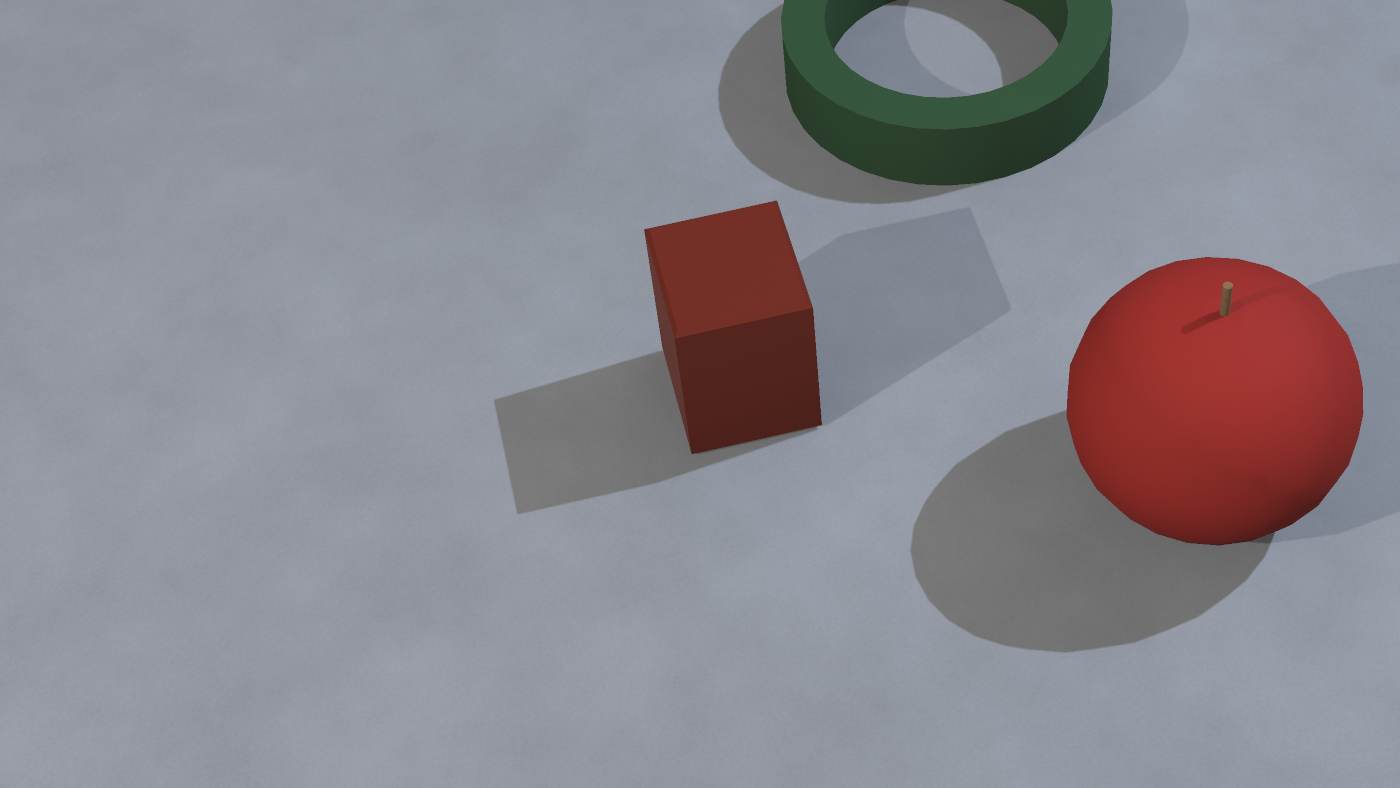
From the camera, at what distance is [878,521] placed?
2.076 feet

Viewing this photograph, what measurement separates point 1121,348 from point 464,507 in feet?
0.621

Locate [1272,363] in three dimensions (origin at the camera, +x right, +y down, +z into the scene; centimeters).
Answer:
(14.1, -0.8, 57.0)

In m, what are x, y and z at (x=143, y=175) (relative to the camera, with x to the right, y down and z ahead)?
(-0.179, -0.070, 0.745)

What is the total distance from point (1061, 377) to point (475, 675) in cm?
18.7

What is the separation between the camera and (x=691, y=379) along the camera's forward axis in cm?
62.7

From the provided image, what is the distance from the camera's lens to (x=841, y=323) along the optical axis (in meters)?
0.679

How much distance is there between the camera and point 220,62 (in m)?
0.777

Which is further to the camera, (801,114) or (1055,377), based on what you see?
(801,114)

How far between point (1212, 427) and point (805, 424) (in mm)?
127

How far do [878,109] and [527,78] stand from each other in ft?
0.414

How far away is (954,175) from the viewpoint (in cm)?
70.8

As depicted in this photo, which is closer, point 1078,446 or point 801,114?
point 1078,446

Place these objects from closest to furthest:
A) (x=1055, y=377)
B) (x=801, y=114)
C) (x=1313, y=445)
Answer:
(x=1313, y=445), (x=1055, y=377), (x=801, y=114)

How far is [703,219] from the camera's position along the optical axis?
638mm

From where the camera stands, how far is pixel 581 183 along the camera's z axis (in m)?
0.726

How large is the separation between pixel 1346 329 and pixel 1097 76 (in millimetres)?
113

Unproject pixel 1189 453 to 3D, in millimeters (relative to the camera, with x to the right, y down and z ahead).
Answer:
(121, 15, 572)

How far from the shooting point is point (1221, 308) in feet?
1.889

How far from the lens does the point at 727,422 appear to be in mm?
644

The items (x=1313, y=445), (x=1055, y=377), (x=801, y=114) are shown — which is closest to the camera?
(x=1313, y=445)

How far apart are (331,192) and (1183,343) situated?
289mm
